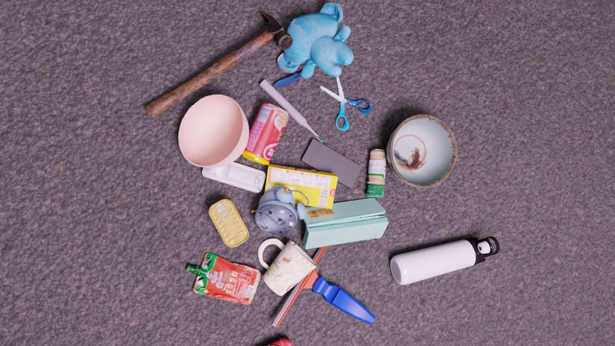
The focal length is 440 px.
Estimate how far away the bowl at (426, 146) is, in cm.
99.6
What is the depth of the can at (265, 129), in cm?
93.9
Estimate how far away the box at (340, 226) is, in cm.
98.4
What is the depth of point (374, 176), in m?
0.985
